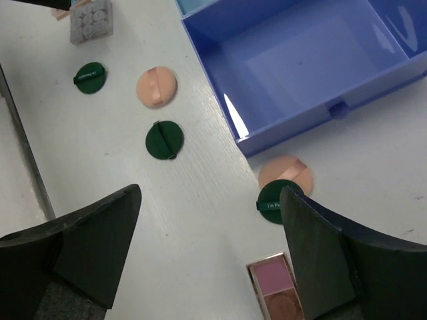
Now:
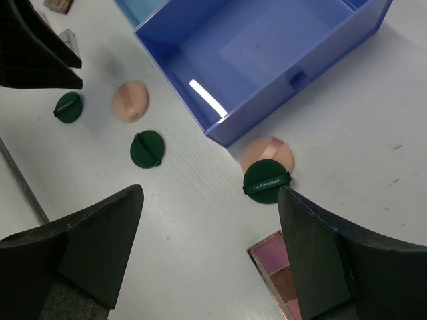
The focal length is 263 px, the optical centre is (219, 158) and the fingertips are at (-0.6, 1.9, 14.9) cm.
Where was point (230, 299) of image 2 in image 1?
[219, 311]
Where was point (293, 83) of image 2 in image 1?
[332, 111]
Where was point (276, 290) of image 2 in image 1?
[268, 312]
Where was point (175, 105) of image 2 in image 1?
[203, 102]
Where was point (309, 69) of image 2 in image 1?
[351, 100]
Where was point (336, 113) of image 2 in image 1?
[365, 149]
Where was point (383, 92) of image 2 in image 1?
[417, 140]
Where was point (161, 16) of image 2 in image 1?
[211, 10]
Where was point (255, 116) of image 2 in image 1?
[286, 134]
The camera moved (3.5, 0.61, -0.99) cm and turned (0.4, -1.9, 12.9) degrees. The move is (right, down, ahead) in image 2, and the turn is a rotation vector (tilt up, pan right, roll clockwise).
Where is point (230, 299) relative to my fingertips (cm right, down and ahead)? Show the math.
Same point in image 1: (219, 311)
Lens distortion: small
With the camera's turn undone = (219, 311) rotated by (-0.4, 1.9, -12.9) degrees = (262, 309)
Parallax in x = 262 - 230 = 32 px
Pixels from centre = 262 - 219 = 43 px
Depth = (focal length · move right - pixels from centre · move ahead) / parallax = (263 · 3.5 - 43 · (-0.99)) / 32 = (920.5 - (-42.57)) / 32 = 963.07 / 32 = 30.1 cm
Right of the camera ≈ 1.3 cm
Down from the camera ≈ 16.4 cm
From the fingertips = (right, down, depth) - fingertips = (1.3, 16.4, 30.1) - (-0.6, 1.9, 14.9) = (1.9, 14.5, 15.2) cm
Is that point where the fingertips would close? no
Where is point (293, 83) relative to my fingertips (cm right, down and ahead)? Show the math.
Same point in image 1: (332, 111)
Lens distortion: small
With the camera's turn undone = (332, 111) rotated by (-0.4, 1.9, -12.9) degrees = (329, 87)
Parallax in x = 329 - 293 = 36 px
Pixels from centre = 329 - 219 = 110 px
Depth = (focal length · move right - pixels from centre · move ahead) / parallax = (263 · 3.5 - 110 · (-0.99)) / 36 = (920.5 - (-108.9)) / 36 = 1029.4 / 36 = 28.6 cm
Right of the camera = (x - centre x) · depth / focal length = (293 - 219) · 28.6 / 263 = 8.0 cm
Down from the camera = (y - centre y) · depth / focal length = (83 - 158) · 28.6 / 263 = -8.2 cm
From the fingertips = (right, down, depth) - fingertips = (8.0, -8.2, 28.6) - (-0.6, 1.9, 14.9) = (8.6, -10.1, 13.7) cm
Is that point where the fingertips would close? no
